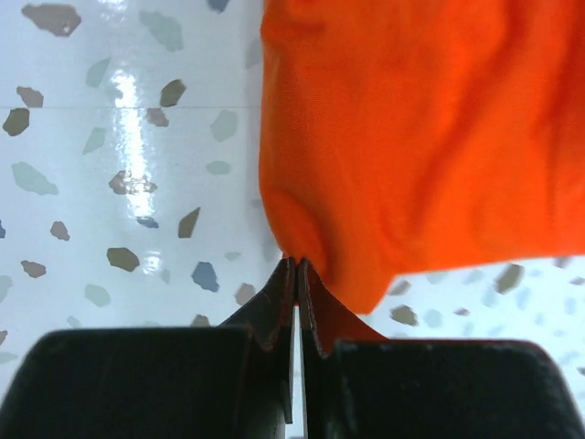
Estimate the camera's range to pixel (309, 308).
9.3cm.

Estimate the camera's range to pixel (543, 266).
22.6cm.

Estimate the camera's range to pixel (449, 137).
17.3cm.

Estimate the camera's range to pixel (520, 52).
16.3cm.

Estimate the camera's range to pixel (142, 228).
17.7cm.

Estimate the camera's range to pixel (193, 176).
17.3cm.

